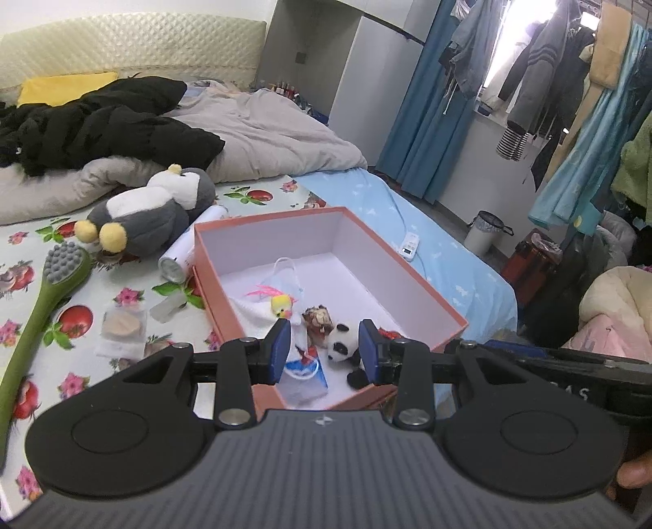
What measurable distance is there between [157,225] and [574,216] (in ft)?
5.032

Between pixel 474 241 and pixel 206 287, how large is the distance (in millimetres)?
2104

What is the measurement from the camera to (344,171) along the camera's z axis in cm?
109.7

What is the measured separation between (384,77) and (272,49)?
0.870m

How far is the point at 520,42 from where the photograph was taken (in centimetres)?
114.0

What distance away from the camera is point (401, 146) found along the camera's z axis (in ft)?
8.216

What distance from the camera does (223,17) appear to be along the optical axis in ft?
4.686

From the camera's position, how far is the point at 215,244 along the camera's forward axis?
493 millimetres

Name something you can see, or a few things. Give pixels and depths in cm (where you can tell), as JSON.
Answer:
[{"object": "powder puff packet", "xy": [122, 325], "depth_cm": 37.9}, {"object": "small clear bottle", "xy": [166, 307]}, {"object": "black jacket", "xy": [101, 122], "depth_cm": 55.3}, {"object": "brown lion toy", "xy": [318, 319], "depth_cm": 46.7}, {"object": "open orange box", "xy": [424, 285], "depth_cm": 48.5}, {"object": "green brush", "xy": [49, 292]}]

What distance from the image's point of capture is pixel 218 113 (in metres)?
1.003

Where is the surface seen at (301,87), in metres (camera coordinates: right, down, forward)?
(-0.186, -1.305, 2.114)

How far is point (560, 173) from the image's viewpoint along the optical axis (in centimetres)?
94.9

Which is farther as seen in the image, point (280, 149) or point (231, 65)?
point (231, 65)

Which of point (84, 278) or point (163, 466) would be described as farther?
point (84, 278)

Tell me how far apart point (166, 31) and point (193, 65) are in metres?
0.317

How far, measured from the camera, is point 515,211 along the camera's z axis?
78.36 inches

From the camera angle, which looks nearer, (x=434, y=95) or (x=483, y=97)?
(x=483, y=97)

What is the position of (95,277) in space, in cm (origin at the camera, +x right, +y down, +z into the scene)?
(-42.0, 4.1, 44.0)
